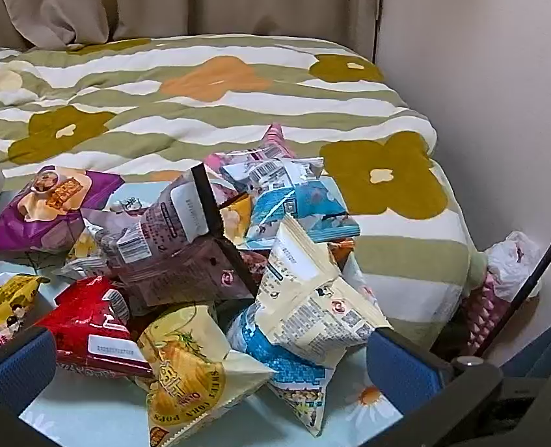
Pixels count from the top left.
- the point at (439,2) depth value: 1.15 m.
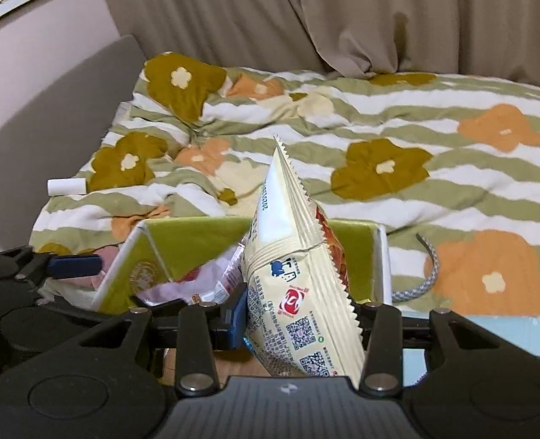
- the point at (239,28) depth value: 1.17 m.
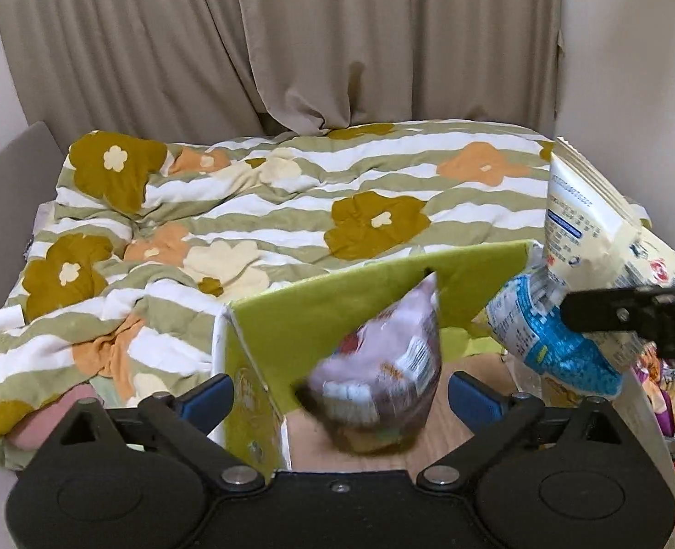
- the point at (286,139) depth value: 1.05 m.
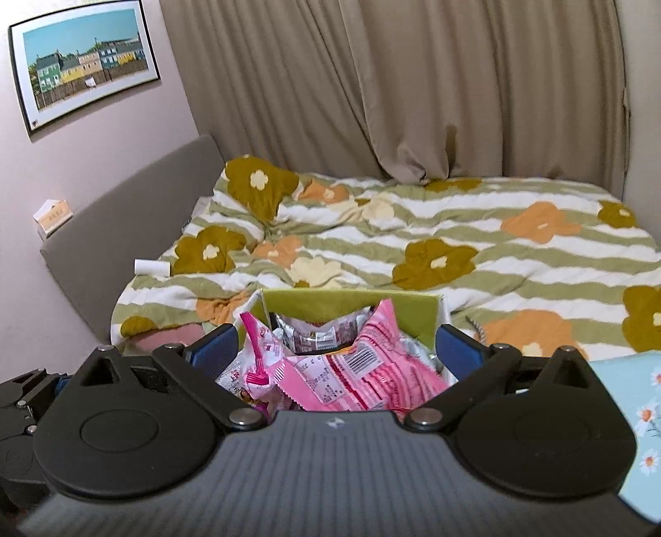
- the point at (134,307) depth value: 0.77 m.
